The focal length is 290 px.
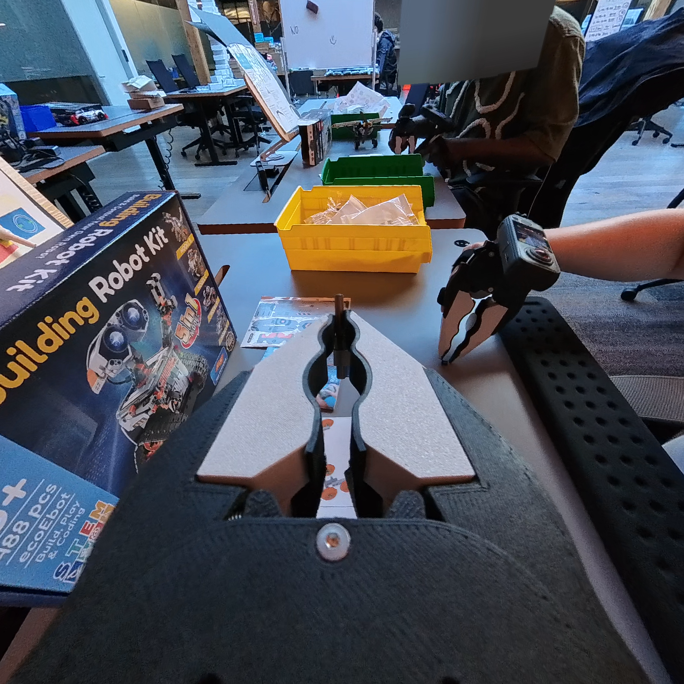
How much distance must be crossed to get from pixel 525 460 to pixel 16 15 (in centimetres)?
646.7

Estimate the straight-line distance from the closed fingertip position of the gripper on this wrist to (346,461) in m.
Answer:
0.22

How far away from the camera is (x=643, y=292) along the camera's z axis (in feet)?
5.29

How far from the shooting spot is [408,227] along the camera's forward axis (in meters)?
0.50

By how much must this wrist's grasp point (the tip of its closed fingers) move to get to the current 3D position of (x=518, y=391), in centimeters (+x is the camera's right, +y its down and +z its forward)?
(23.2, 7.9, 22.3)

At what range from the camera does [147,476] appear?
0.07 m

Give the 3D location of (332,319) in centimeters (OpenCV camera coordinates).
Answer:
(-0.4, -1.0, 12.6)

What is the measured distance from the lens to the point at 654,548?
0.785ft

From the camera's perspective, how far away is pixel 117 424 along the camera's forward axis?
232 millimetres

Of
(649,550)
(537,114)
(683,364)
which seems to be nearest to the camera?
(649,550)

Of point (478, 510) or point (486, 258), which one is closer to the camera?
point (478, 510)

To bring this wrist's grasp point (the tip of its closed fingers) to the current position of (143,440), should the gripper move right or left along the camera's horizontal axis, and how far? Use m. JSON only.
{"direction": "left", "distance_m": 0.180}

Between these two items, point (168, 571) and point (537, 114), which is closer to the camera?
point (168, 571)

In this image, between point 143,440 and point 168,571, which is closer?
point 168,571

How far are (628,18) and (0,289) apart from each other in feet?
19.20

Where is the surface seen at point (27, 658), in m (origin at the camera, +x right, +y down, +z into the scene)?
(-0.046, 0.046, 0.042)

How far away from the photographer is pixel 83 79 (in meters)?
4.20

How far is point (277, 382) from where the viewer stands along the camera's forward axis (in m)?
0.09

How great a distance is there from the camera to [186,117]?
3.83 meters

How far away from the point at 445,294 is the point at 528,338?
6.02 inches

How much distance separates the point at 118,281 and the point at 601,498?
46.7 cm

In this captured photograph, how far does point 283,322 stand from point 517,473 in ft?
1.47

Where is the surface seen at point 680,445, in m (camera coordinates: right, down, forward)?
(0.428, 0.131, 0.363)

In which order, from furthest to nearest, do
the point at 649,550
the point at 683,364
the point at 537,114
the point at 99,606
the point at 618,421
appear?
1. the point at 683,364
2. the point at 537,114
3. the point at 618,421
4. the point at 649,550
5. the point at 99,606

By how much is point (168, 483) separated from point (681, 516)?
1.339 ft

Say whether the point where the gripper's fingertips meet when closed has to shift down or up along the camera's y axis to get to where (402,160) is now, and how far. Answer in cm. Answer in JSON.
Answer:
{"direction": "up", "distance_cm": 52.3}

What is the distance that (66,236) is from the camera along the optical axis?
0.23m
